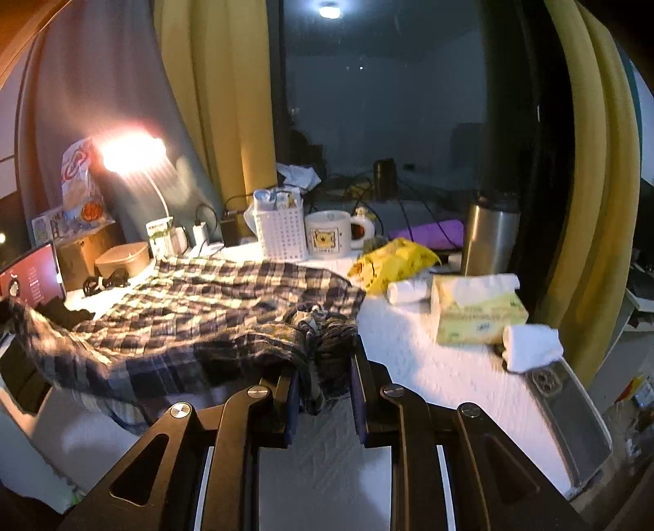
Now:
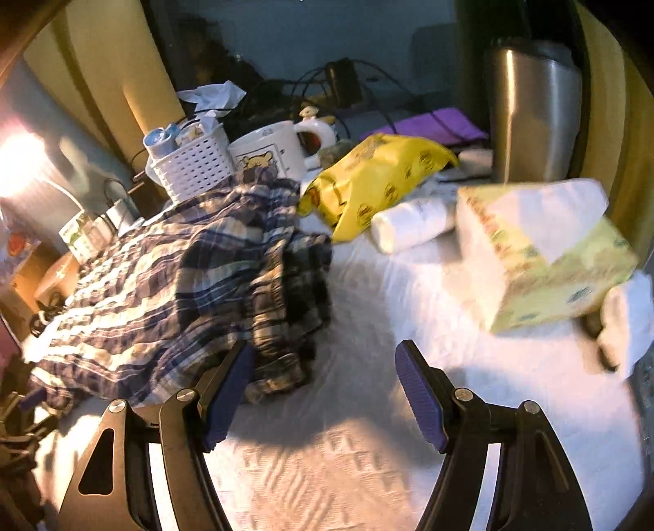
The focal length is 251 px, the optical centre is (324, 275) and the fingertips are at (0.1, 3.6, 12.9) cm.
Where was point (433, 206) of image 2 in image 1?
[421, 284]
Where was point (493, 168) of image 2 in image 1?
[461, 267]
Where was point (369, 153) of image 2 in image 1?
[393, 251]
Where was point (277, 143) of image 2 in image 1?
[338, 228]
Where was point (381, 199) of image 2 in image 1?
[395, 276]
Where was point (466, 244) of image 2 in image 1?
[432, 303]
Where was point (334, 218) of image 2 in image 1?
[368, 282]
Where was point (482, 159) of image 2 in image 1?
[460, 261]
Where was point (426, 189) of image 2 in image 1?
[421, 275]
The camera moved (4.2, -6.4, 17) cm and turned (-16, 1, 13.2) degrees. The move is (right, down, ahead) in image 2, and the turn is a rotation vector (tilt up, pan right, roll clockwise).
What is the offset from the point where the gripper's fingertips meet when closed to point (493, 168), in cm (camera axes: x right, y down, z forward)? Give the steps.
Same point in image 1: (461, 267)
Lens distortion: too large to triangulate
Depth ~ 17.5 cm
Right of the camera ~ 15.5 cm
Down from the camera ~ -9.8 cm
From the fingertips = (right, down, depth) - fingertips = (15.5, -9.8, 17.5) - (0.1, 3.6, 12.9) = (15.4, -13.4, 4.6) cm
Would the fingertips close on that exact spot? no
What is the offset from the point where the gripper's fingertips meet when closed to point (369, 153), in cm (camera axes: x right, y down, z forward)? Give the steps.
Same point in image 1: (393, 251)
Lens distortion: small
With the camera's turn undone = (393, 251) rotated by (16, -1, -13.2) degrees = (377, 161)
Parallax in x = 377 - 369 = 8 px, too small to triangulate
Depth ~ 19.5 cm
Right of the camera ~ 3.8 cm
Down from the camera ~ -10.5 cm
From the fingertips = (right, down, depth) - fingertips = (3.8, -10.5, 19.5) - (0.1, 3.6, 12.9) = (3.7, -14.1, 6.6) cm
Would the fingertips close on that exact spot? no
